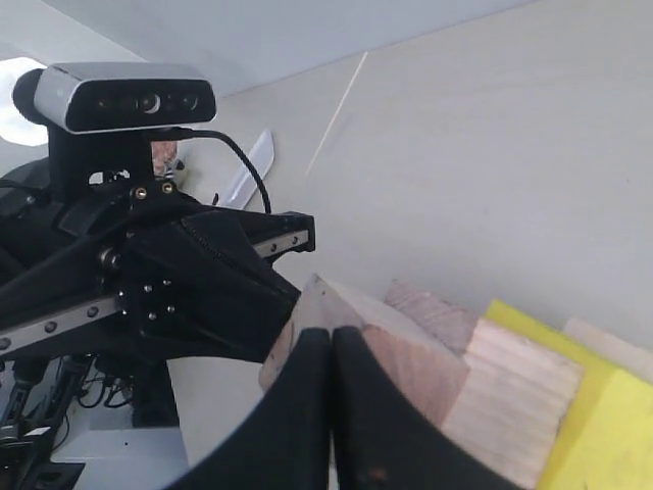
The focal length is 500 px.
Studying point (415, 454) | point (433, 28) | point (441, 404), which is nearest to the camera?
point (415, 454)

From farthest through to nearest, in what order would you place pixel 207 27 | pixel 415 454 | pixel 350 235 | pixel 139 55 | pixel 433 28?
pixel 139 55 > pixel 207 27 > pixel 433 28 > pixel 350 235 > pixel 415 454

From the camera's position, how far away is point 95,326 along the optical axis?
0.221m

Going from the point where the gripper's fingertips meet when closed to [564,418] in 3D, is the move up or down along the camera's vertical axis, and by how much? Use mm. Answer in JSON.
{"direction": "down", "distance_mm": 30}

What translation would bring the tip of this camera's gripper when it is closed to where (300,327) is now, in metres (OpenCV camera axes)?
(-0.009, -0.002, 0.035)

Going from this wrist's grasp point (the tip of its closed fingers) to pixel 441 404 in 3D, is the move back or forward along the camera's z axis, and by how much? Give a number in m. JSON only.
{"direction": "forward", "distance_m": 0.022}

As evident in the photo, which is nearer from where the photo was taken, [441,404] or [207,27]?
[441,404]

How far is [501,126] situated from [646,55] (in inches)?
5.13

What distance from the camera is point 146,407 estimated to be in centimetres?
125.2

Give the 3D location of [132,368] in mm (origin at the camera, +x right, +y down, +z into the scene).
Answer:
(-429, 320, 1126)

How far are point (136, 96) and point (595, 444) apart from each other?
0.220 metres

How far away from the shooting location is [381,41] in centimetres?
82.4

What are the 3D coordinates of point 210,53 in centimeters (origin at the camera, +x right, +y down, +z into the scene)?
(-30.3, -45.1, 134.0)

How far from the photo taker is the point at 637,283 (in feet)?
1.038

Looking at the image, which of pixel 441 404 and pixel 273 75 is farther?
pixel 273 75

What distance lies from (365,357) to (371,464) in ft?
0.112

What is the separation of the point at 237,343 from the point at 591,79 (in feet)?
1.210

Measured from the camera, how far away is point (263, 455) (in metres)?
0.069

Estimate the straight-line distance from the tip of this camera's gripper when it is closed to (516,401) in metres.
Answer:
0.072

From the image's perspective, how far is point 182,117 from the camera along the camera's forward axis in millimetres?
240

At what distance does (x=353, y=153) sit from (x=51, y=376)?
0.878 meters

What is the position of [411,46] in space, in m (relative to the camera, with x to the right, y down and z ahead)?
(0.125, -0.257, 0.731)

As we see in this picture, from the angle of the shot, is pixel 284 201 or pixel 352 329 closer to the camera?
pixel 352 329

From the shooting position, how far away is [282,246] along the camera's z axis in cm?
28.3

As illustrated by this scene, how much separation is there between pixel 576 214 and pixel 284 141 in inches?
28.63

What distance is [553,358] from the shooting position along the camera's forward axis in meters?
0.162

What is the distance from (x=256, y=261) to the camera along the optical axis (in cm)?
22.1
